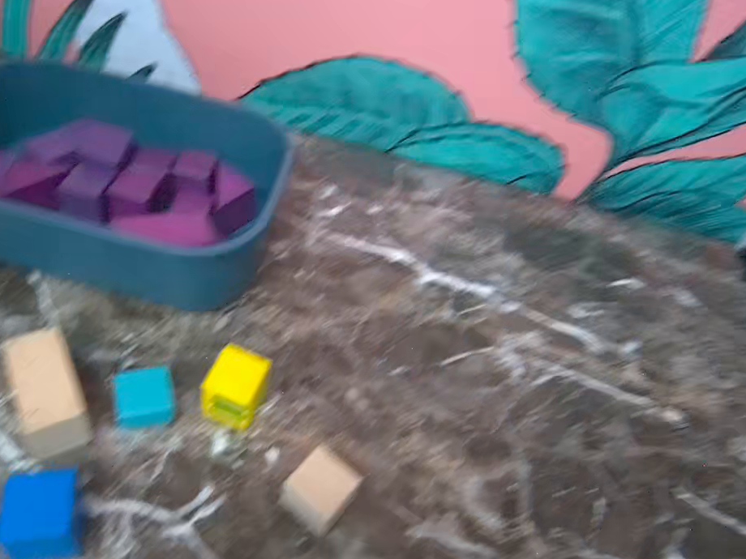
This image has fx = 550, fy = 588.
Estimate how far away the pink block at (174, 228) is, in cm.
34.4
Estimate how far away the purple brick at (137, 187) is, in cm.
39.7
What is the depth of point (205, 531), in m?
0.280
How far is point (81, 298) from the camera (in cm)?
36.5
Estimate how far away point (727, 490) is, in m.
0.340
